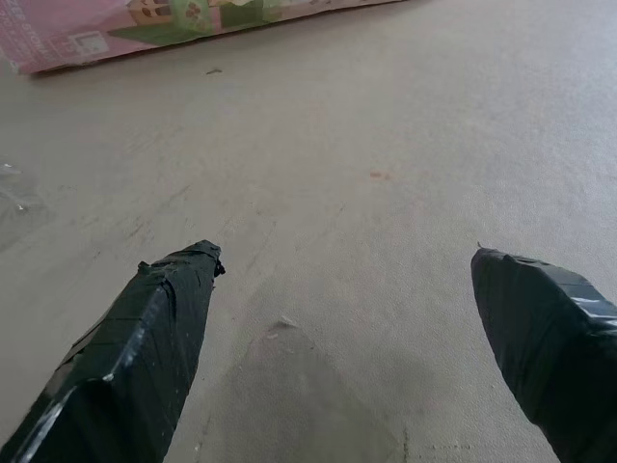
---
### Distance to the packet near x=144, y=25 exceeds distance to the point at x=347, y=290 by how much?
3.4 inches more distance.

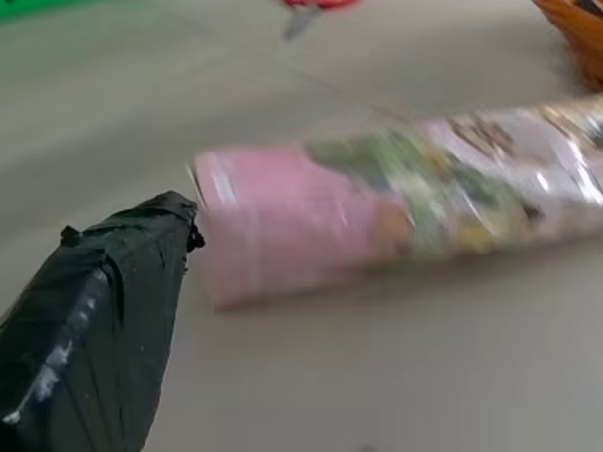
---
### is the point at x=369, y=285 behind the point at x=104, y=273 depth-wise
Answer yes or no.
yes

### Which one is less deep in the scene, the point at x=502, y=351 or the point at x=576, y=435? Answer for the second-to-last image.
The point at x=576, y=435 is the nearer one.

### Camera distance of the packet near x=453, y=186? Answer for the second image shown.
Around 10.3 inches.

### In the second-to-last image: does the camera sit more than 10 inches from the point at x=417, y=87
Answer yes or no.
no

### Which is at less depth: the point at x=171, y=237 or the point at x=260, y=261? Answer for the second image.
The point at x=171, y=237 is the nearer one.

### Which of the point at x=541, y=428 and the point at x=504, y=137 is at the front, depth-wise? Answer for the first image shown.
Pretty sure it's the point at x=541, y=428.

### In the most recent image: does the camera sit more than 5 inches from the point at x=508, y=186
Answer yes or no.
yes

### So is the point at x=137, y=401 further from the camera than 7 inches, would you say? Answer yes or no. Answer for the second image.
no

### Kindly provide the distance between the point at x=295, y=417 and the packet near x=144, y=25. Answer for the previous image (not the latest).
Straight line: 8.7 inches.

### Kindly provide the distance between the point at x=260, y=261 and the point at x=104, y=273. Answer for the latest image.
They're about 7.2 inches apart.

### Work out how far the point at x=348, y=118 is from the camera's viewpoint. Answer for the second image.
It's roughly 15.7 inches from the lens.

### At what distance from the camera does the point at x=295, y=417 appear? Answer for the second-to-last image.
Around 4.0 inches.

